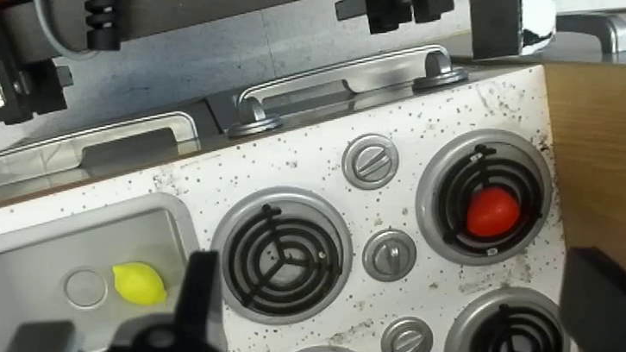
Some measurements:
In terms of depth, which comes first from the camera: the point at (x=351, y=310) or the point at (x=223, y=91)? point at (x=351, y=310)
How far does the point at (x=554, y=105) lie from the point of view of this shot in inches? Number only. 23.6
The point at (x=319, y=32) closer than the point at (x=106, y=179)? no
